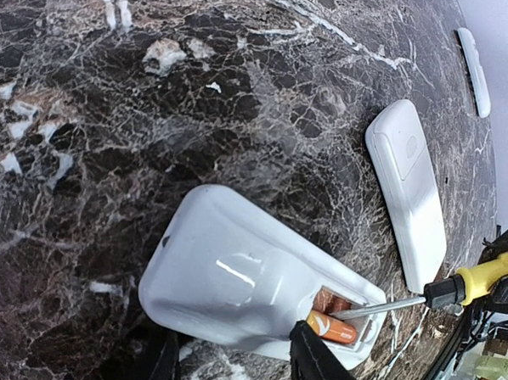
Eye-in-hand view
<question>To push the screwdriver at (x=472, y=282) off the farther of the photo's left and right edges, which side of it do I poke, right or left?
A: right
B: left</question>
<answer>A</answer>
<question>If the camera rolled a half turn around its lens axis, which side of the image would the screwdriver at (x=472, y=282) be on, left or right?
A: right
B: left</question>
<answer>B</answer>
